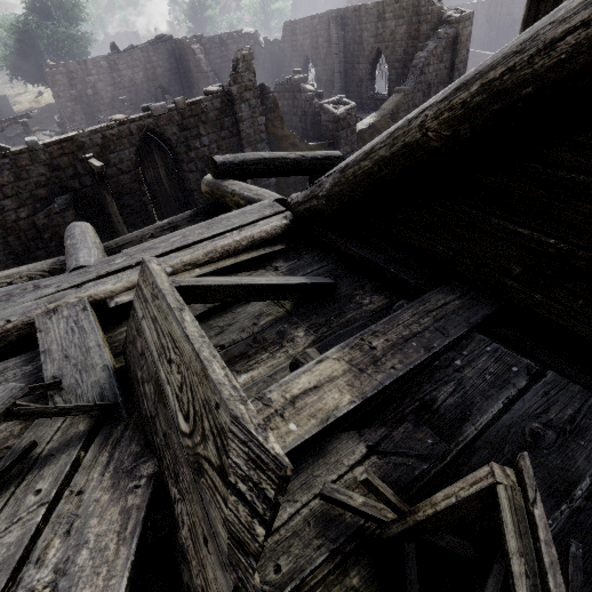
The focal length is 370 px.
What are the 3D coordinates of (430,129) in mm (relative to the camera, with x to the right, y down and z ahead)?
(737, -919, 2002)

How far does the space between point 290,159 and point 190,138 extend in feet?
34.8

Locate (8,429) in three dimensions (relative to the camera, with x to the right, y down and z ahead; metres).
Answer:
(-1.77, 0.82, 2.22)

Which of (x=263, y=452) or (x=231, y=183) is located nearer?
(x=263, y=452)

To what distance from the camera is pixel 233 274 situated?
10.8 ft

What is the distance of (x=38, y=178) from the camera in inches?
479

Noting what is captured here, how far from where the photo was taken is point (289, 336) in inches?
105

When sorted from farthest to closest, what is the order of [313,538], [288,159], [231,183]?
[288,159], [231,183], [313,538]

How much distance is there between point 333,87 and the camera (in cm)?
3065

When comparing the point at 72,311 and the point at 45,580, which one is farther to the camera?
the point at 72,311

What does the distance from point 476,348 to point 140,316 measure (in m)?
1.99

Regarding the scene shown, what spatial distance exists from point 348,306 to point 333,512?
1568 mm

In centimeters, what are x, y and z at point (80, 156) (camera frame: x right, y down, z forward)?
(-777, -504, 1260)

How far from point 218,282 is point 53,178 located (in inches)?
530

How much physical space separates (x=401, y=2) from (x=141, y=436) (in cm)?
2958

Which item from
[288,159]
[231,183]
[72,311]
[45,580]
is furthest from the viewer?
[288,159]

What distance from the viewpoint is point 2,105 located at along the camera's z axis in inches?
1552

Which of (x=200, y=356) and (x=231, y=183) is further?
(x=231, y=183)

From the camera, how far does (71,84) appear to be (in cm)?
2608

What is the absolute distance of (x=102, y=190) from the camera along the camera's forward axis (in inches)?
460

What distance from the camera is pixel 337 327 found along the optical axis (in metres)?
2.69

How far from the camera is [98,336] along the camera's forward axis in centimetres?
256

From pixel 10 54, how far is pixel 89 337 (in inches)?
1880
